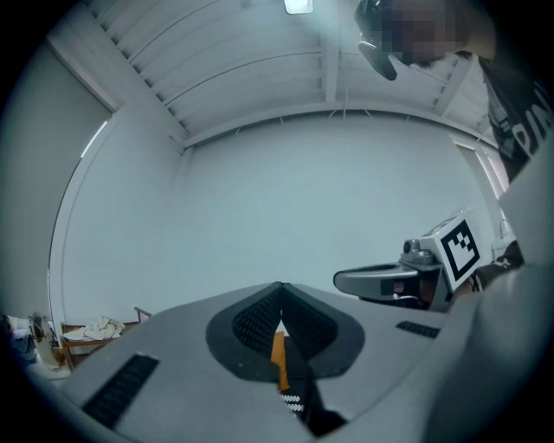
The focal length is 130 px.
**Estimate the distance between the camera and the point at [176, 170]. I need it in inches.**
Around 53.7 inches.

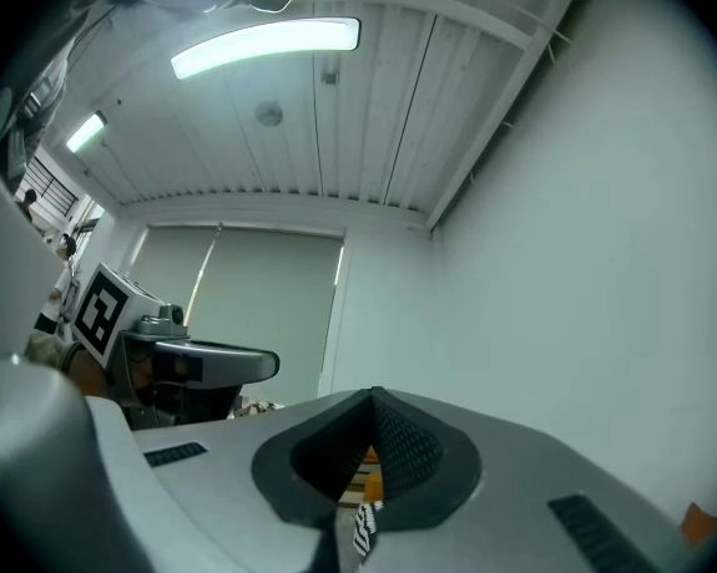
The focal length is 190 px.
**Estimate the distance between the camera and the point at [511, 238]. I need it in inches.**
Around 37.0 inches.

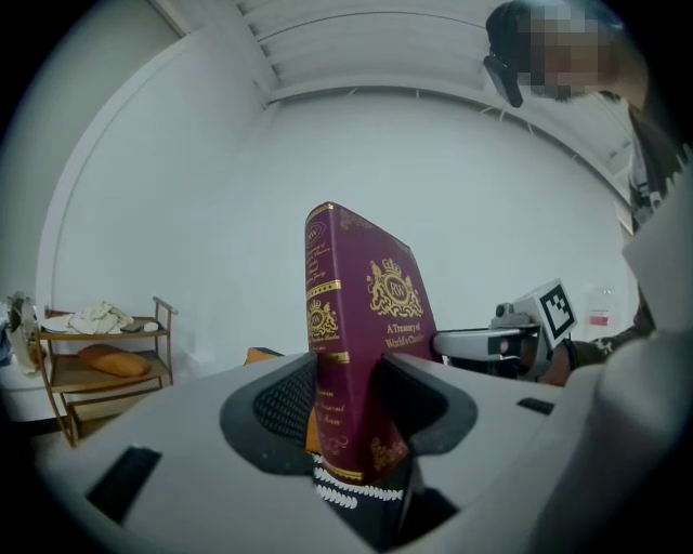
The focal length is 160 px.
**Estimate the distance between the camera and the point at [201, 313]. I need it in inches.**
Around 36.4 inches.

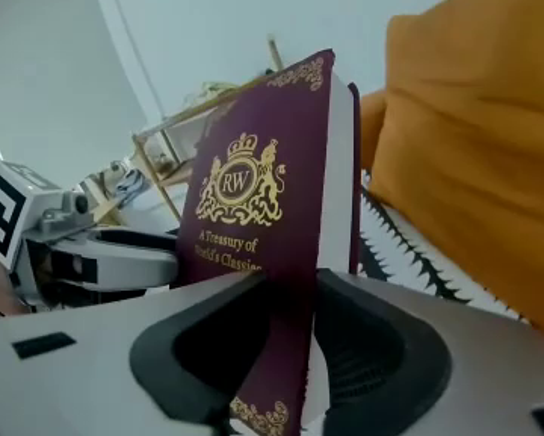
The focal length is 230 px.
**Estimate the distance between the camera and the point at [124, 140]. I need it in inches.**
Around 50.1 inches.

